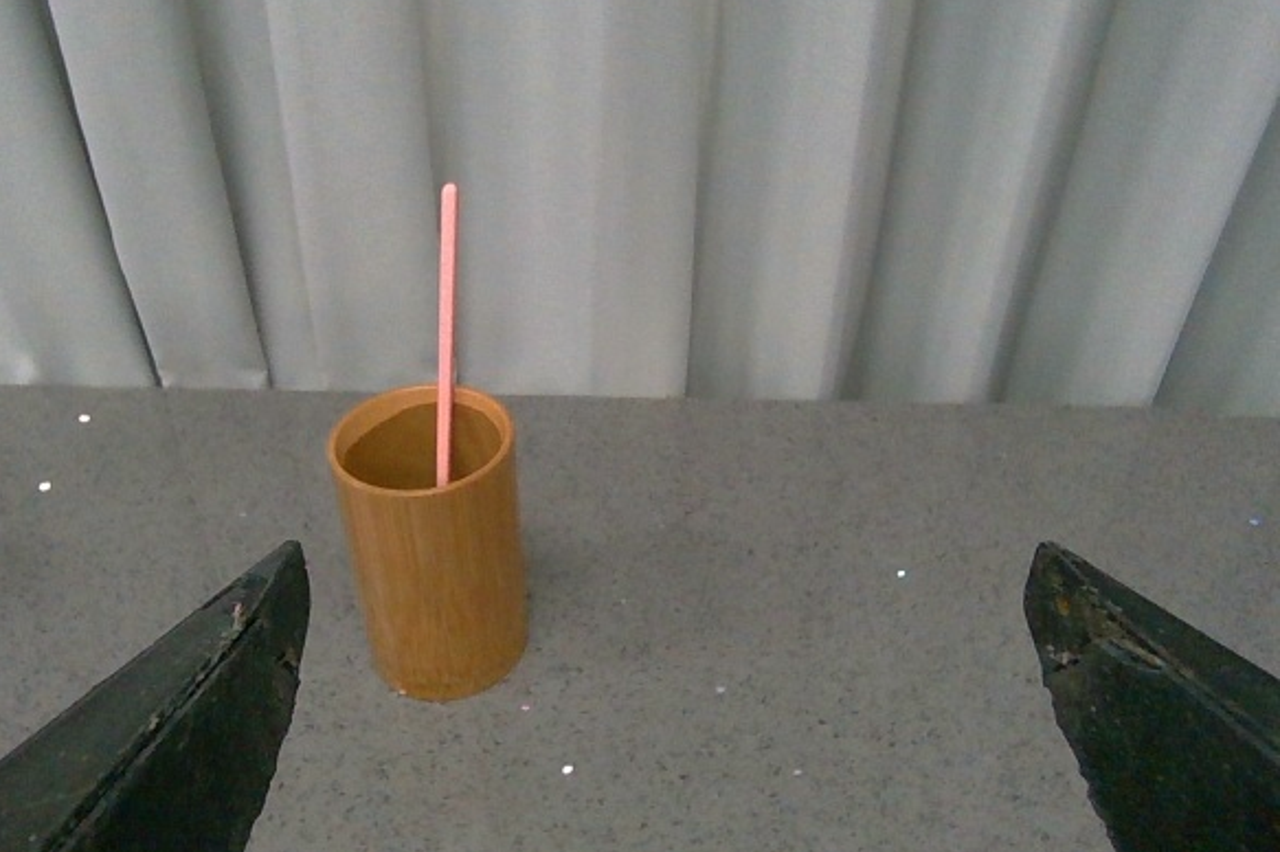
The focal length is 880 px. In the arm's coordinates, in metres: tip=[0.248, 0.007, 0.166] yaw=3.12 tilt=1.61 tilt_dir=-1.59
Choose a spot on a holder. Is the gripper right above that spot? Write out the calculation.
Holder: at (429, 543)
Where the gripper would land: below the picture
Offset right in the picture ≈ -0.077 m
Offset up in the picture ≈ 0.209 m
Picture right, in the arm's axes = (cos(yaw), sin(yaw)) = (cos(3.12), sin(3.12)) = (-1.000, 0.022)
Picture up, in the arm's axes = (-sin(yaw), cos(yaw)) = (-0.022, -1.000)
Move = offset right × picture right + offset up × picture up = -0.077 × (-1.000, 0.022) + 0.209 × (-0.022, -1.000) = (0.072, -0.211) m
New position = tip + move = (0.248, 0.007) + (0.072, -0.211) = (0.320, -0.204) m
Length of the move = √(0.072² + (-0.211)²) = 0.223 m
Lined up (within 0.02 m)? 0.223 ≥ 0.02, so no
